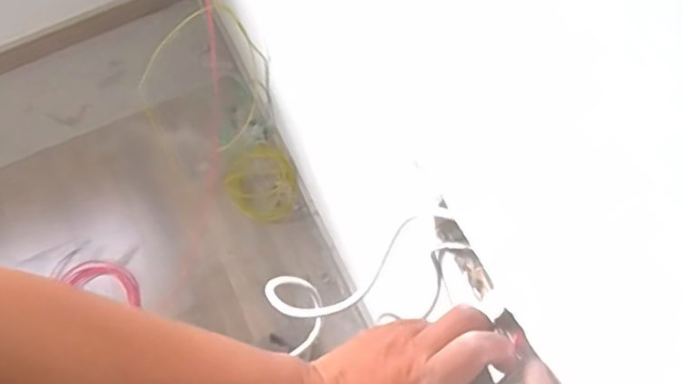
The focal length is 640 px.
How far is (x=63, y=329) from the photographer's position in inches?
12.84

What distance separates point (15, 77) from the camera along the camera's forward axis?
1581 mm

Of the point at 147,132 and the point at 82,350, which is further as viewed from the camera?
the point at 147,132

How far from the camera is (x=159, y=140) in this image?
151.0 cm

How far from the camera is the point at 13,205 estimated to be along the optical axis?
1.481 meters

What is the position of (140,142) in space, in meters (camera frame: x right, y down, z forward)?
(-0.470, -0.115, 1.516)

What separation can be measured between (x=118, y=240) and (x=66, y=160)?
0.251 m

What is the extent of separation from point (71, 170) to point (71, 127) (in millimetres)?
106

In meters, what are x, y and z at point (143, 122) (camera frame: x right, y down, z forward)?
(-0.465, -0.163, 1.522)

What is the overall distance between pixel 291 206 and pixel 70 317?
1124mm

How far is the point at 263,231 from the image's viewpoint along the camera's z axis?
1355mm

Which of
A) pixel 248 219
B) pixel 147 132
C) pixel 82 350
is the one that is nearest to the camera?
pixel 82 350

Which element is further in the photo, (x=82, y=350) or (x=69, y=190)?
(x=69, y=190)

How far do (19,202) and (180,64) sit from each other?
0.489 metres

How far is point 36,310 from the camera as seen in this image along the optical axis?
316 millimetres

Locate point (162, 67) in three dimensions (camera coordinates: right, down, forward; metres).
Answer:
(-0.413, -0.287, 1.500)

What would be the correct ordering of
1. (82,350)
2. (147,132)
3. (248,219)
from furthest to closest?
1. (147,132)
2. (248,219)
3. (82,350)

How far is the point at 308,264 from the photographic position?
136.0 cm

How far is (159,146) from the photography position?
1508 mm

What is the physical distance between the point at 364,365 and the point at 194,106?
1194 mm

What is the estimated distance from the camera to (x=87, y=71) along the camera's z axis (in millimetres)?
1574

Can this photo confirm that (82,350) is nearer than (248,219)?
Yes

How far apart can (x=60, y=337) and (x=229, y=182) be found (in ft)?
3.485
